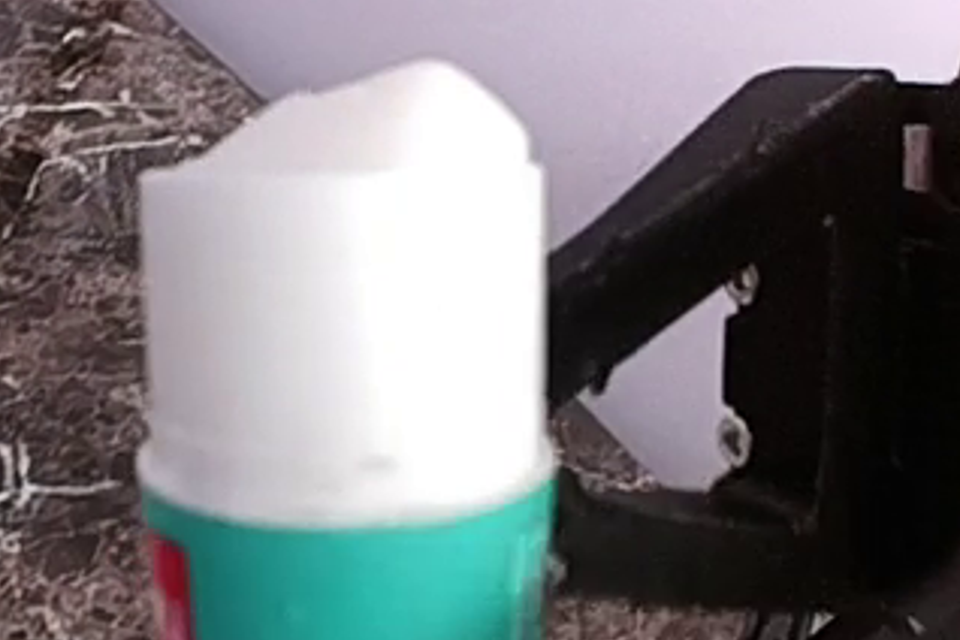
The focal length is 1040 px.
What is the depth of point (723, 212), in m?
0.10
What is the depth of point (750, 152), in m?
0.10
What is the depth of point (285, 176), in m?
0.05
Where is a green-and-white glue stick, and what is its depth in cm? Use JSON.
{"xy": [348, 457], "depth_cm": 4.8}
